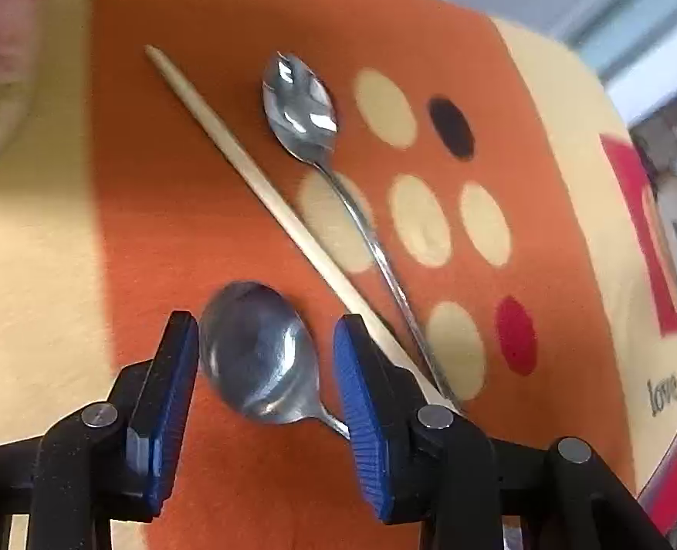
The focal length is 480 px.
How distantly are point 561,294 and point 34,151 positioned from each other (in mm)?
247

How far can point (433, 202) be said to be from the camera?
205mm

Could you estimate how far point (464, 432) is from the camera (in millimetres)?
82

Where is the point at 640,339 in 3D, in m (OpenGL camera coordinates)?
(0.200, -0.048, -0.266)

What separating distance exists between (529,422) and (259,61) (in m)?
0.198

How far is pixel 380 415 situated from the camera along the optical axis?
0.287 ft

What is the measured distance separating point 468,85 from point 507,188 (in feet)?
0.211

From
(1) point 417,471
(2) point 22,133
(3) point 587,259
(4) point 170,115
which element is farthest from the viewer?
(3) point 587,259

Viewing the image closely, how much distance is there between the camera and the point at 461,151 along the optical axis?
226 mm

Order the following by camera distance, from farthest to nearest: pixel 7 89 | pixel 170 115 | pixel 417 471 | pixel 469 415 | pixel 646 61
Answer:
1. pixel 646 61
2. pixel 469 415
3. pixel 170 115
4. pixel 7 89
5. pixel 417 471

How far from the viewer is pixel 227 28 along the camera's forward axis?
0.182 metres

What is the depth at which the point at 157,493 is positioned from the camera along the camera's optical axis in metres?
0.070

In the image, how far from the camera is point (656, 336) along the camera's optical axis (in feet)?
0.919

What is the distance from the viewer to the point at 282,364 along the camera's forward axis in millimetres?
147

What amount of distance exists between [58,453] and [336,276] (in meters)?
0.116

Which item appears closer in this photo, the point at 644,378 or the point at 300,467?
the point at 300,467

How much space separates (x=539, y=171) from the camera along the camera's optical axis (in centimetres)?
25.6

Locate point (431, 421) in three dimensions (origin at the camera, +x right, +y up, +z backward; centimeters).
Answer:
(1.8, -2.7, -8.4)

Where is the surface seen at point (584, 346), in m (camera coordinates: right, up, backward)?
(0.134, -0.041, -0.232)

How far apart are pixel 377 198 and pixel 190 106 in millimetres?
82

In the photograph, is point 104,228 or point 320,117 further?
point 320,117

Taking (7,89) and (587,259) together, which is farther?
(587,259)

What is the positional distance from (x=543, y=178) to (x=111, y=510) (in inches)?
10.34
